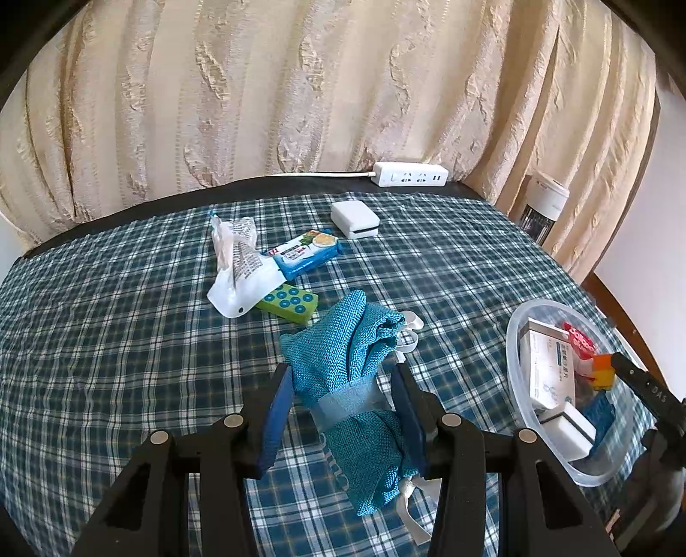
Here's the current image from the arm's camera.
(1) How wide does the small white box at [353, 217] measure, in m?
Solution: 0.060 meters
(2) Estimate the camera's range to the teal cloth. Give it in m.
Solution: 0.115 meters
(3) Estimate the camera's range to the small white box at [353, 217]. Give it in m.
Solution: 0.330 meters
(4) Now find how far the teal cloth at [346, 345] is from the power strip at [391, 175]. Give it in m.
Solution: 0.459 meters
